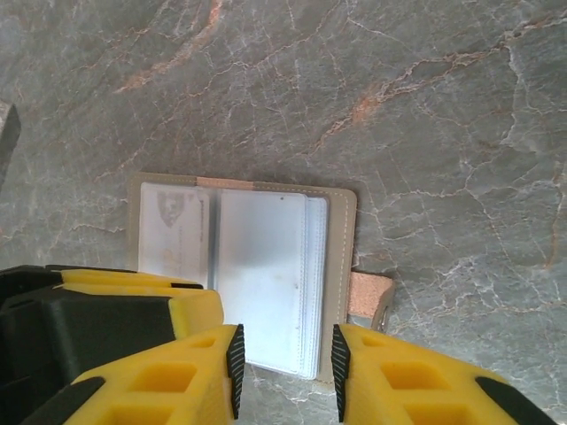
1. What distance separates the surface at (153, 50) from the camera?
About 23.0 centimeters from the camera.
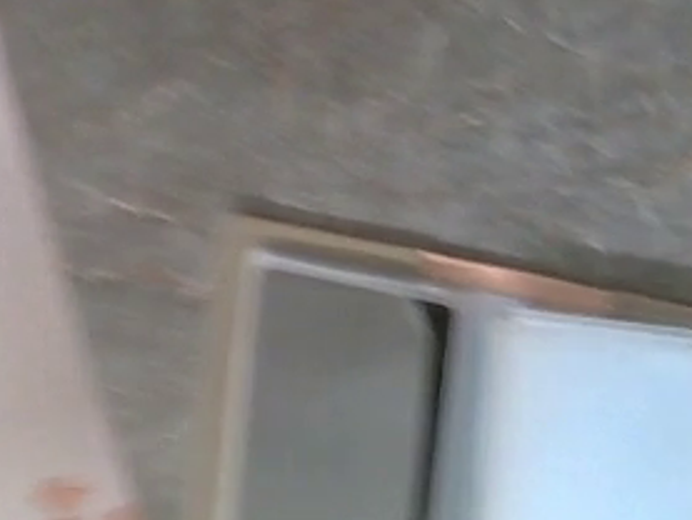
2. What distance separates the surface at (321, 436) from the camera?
About 22.5 centimeters from the camera.
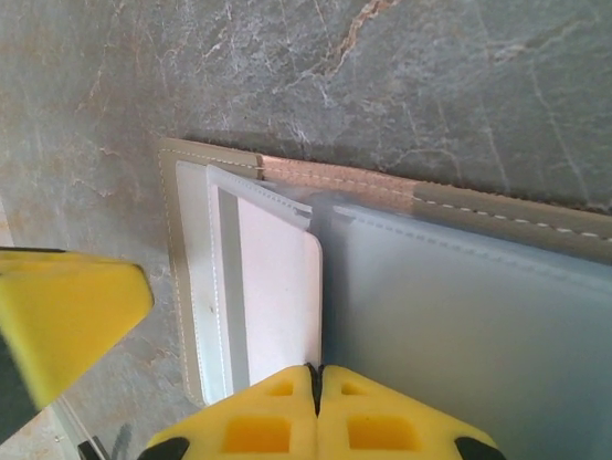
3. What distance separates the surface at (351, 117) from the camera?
About 8.8 centimeters from the camera.
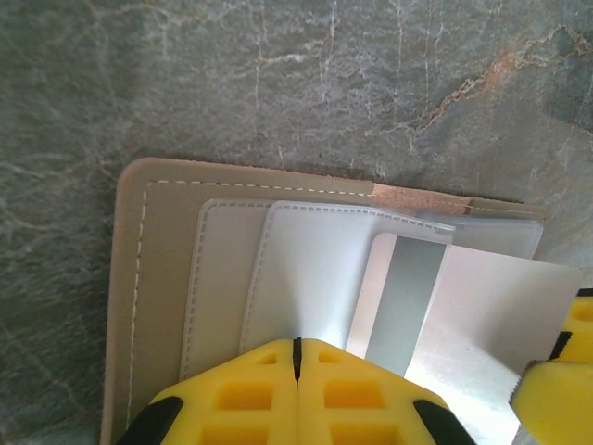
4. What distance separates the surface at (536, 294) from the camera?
About 8.7 centimeters from the camera.
